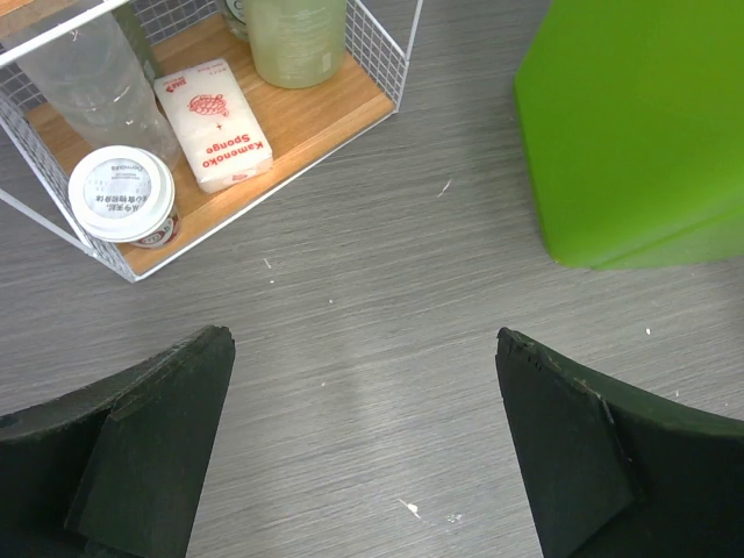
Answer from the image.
If this picture were rotated 180 degrees, would the lidded cup end up to the left or right of the pale green bottle located at (293, 35)?

right

In a mirror-image copy of this picture, where would the lidded cup be relative to the pale green bottle located at (293, 35): right or left?

right

Want the white sponge packet located at (212, 122) farther from the image centre? Push it from which side, left or right?

right

